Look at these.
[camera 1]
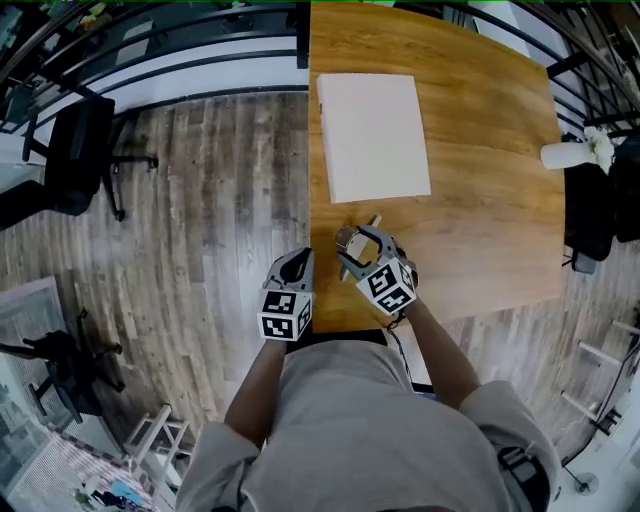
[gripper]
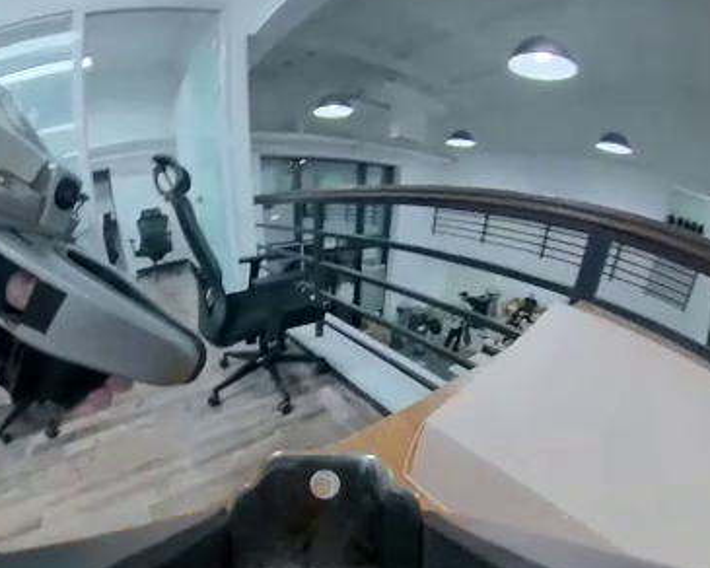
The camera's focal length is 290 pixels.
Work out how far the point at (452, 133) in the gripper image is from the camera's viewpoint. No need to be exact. 5.8 metres
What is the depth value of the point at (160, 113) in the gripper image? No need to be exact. 3.4 metres
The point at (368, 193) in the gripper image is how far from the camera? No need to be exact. 1.3 metres
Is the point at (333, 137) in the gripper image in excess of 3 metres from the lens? yes
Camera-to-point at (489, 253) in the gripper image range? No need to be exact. 6.3 metres
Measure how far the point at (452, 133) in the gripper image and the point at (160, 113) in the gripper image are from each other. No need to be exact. 5.0 metres
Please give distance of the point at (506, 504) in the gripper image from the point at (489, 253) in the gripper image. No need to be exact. 6.8 metres
